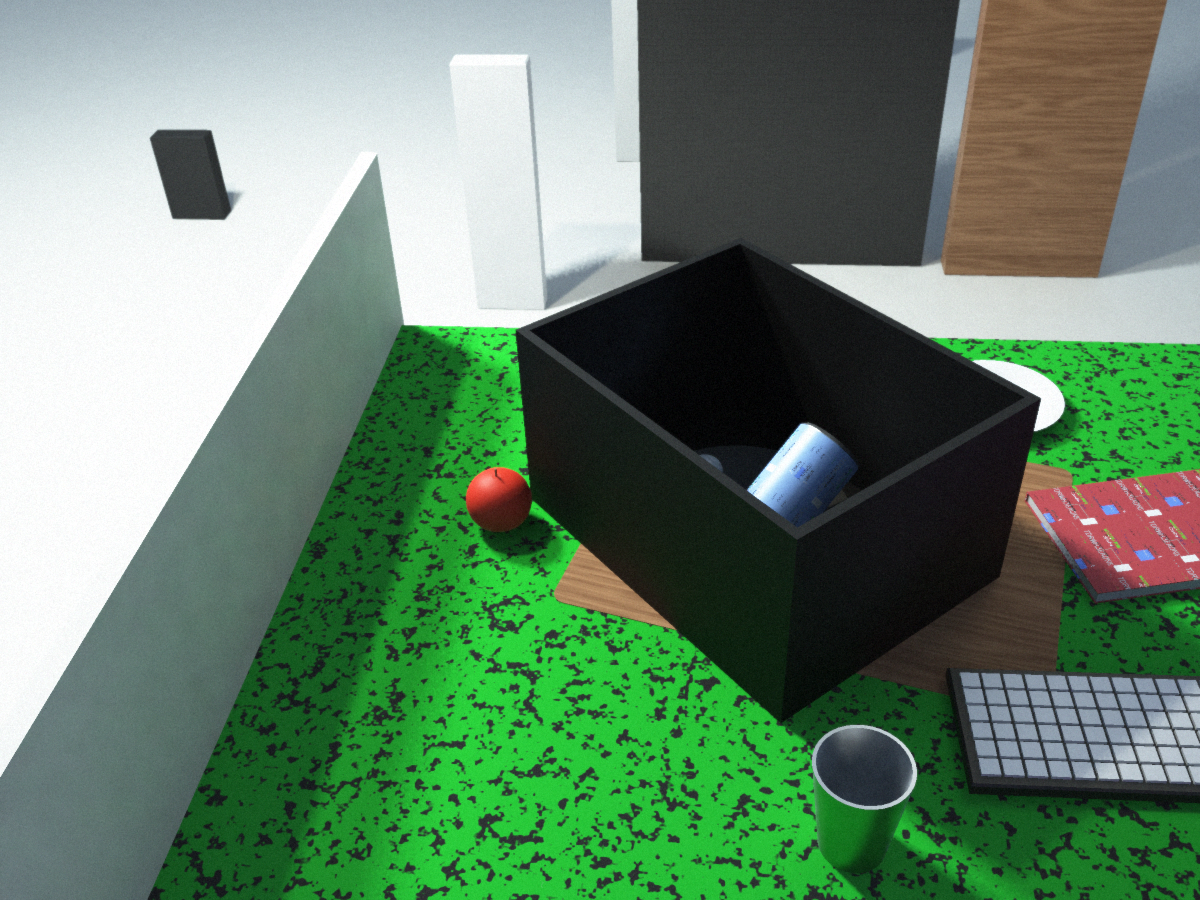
Of the cup at column 860, row 780 and the can at column 805, row 474, which sits deeper in the scene?
Answer: the can
Quick one: depth of the spot at column 97, row 882?
Answer: ~86.4cm
Out of the spot at column 555, row 391 and the spot at column 1129, row 343, which is closer in?
Answer: the spot at column 555, row 391
More than 100cm between the camera and the spot at column 1043, row 47? True or false?
Answer: true
Compute the depth of the spot at column 361, row 290 in camera coordinates.
Answer: ~143.7cm
Let me know the depth of the spot at column 237, row 267.
Answer: ~327.9cm
Tell me the distance from the viewpoint to the spot at column 965, row 521.
Answer: ~108.5cm
